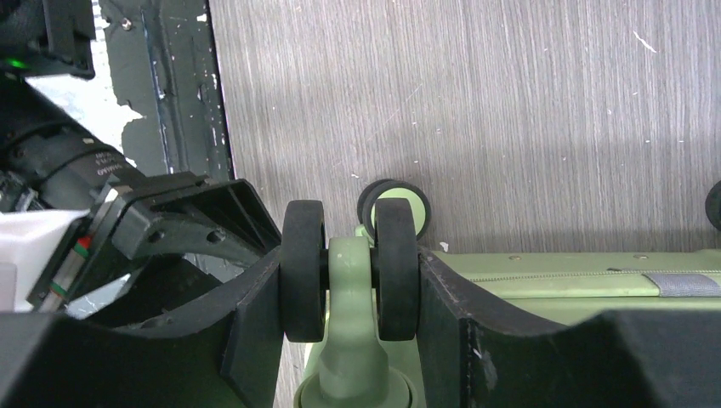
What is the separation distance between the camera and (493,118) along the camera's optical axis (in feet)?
1.074

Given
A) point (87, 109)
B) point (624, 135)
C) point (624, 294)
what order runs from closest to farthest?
point (624, 294) → point (624, 135) → point (87, 109)

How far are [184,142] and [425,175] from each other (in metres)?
0.231

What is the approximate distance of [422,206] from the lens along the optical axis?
315 millimetres

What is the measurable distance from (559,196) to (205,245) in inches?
11.80

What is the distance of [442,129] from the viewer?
13.09 inches

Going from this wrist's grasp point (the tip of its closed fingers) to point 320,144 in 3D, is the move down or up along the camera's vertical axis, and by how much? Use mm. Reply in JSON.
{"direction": "up", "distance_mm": 78}

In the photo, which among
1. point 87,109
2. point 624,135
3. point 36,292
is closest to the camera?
point 36,292

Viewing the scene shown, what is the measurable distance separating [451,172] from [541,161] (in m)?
0.080

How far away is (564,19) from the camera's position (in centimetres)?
31.2

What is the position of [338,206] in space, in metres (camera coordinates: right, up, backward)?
(-0.016, 0.002, -0.349)

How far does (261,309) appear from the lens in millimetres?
103

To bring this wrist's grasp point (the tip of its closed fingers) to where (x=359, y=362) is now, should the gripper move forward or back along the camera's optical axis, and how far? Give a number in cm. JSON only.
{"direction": "back", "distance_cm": 2.0}

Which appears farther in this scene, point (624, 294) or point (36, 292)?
point (624, 294)

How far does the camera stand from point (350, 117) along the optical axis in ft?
1.108

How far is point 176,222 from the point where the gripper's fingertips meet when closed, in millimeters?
78

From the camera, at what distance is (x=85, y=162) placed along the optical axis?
0.609 ft

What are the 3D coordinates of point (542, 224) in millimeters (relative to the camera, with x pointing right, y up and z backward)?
(171, -15, -335)

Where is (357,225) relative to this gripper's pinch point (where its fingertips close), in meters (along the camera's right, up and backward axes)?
(0.005, 0.002, -0.200)

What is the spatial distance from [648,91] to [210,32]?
1.289 ft

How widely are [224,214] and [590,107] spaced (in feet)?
1.033

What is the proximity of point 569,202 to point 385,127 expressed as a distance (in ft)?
0.589

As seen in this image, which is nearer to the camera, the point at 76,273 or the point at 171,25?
the point at 76,273

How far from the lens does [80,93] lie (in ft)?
1.157

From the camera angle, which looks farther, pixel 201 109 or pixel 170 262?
pixel 201 109

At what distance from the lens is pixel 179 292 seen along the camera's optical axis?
22.1cm

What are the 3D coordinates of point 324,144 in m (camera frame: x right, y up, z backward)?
(-0.029, 0.060, -0.343)
